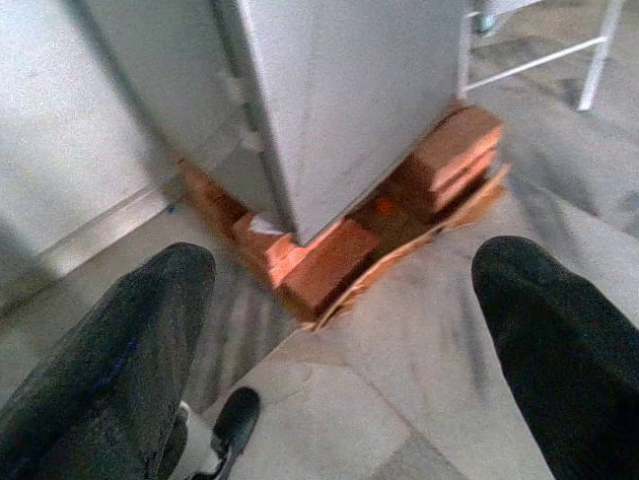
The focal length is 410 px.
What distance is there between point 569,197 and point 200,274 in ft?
3.459

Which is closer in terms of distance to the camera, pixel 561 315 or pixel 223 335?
pixel 561 315

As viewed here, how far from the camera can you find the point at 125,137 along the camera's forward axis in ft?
2.893

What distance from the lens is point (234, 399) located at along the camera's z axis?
0.755m

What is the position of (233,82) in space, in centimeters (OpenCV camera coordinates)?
(-9.3, -16.9, 44.2)

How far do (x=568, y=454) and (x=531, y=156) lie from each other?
3.593ft

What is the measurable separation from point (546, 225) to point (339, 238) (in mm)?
468

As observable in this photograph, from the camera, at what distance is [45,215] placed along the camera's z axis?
2.859 ft

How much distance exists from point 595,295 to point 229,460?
74.3cm

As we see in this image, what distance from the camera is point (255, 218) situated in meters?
0.744

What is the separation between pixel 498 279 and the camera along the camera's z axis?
0.292 feet

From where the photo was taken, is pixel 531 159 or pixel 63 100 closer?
pixel 63 100

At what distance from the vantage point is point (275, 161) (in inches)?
20.62

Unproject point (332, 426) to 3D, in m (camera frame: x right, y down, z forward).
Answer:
(0.022, 0.332, 0.735)

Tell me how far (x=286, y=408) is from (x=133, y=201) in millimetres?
599

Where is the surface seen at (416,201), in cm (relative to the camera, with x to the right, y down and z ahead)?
(21.0, -8.3, 89.4)

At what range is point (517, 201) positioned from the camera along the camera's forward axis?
0.956m

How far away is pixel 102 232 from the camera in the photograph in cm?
97.7

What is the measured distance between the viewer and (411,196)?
2.948ft

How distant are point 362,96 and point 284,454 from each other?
0.602 metres

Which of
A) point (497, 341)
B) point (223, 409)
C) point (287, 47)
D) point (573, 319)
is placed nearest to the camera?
point (573, 319)

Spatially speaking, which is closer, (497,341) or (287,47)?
(497,341)

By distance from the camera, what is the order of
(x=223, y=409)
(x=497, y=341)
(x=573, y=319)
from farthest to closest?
(x=223, y=409) → (x=497, y=341) → (x=573, y=319)
